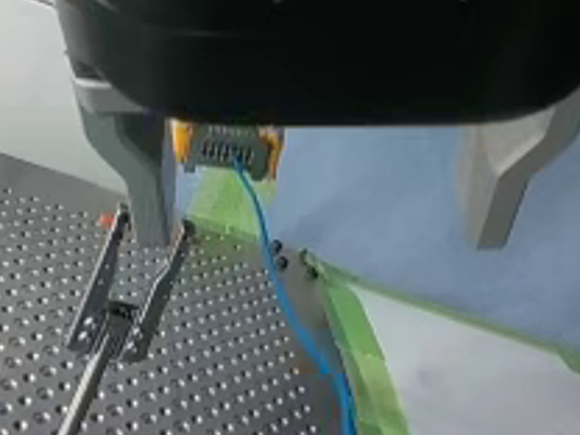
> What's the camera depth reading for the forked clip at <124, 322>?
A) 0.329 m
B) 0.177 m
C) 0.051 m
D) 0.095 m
A) 0.329 m
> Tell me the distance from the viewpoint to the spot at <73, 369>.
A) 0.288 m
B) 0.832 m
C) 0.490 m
C) 0.490 m
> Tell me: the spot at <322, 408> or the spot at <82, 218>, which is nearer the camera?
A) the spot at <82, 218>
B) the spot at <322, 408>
B) the spot at <322, 408>
